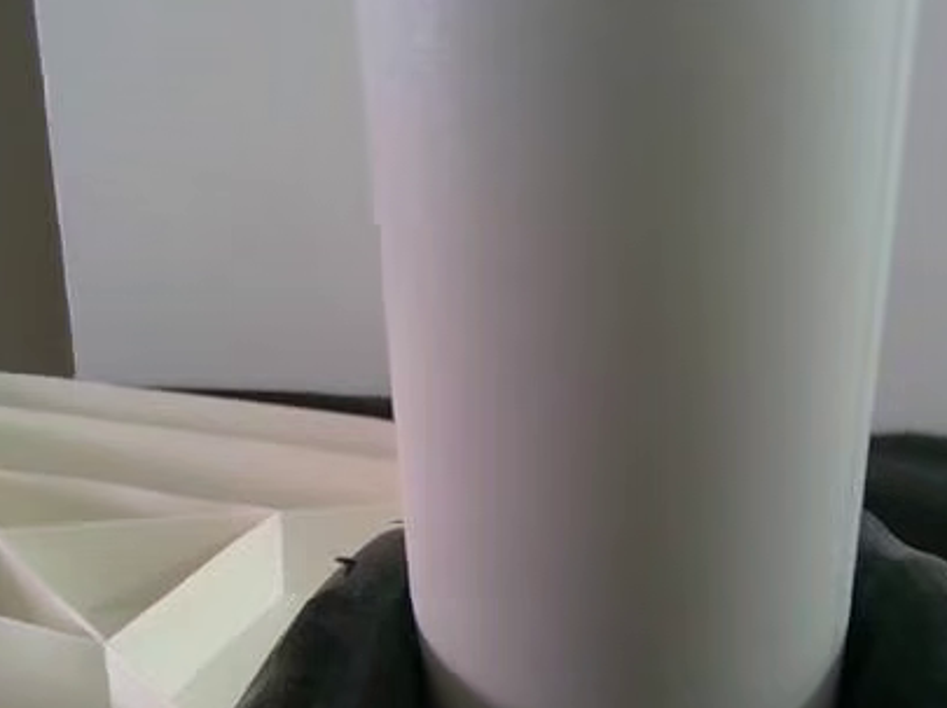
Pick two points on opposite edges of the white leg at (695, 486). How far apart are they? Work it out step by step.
Real size ≈ 3.2 cm
Edge pixels: (405, 486), (859, 486)
Size in pixels = 859 - 405 = 454 px
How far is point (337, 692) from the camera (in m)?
0.064
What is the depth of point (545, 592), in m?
0.063
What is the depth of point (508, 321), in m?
0.059
